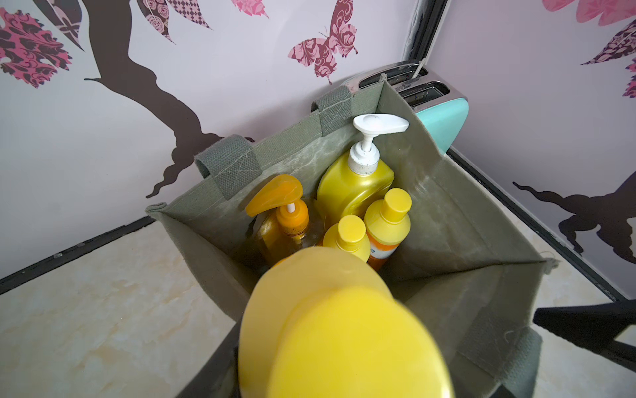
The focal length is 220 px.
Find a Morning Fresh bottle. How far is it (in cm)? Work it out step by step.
Pixel: (387, 220)
Endpoints: (366, 211), (402, 240)
Size in the image = √((402 - 366)² + (240 - 211)²) = 46 px
Real size ≈ 5.1 cm
Distance from the camera = focal length × real size / size in the image = 220 × 5.1 / 46 = 24.4 cm
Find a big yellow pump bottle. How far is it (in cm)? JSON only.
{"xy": [356, 181], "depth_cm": 27.5}
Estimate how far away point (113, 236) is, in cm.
45.5
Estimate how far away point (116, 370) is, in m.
0.34
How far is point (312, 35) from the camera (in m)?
0.46
